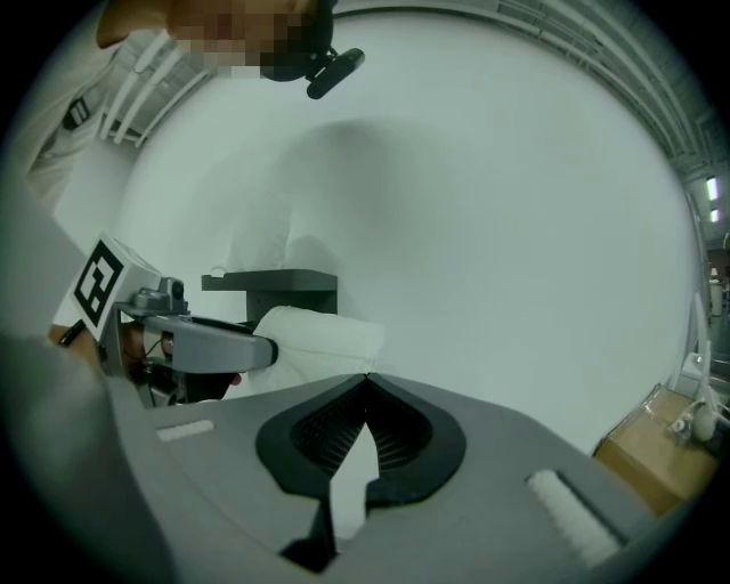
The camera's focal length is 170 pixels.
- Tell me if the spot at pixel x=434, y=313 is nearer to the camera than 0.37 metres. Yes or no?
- yes
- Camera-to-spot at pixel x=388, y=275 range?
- roughly 0.231 metres
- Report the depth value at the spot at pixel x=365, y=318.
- roughly 0.234 metres
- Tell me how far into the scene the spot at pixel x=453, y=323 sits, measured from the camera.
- roughly 0.217 metres
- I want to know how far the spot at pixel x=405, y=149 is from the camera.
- roughly 0.232 metres
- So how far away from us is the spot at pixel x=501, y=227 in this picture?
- roughly 0.210 metres
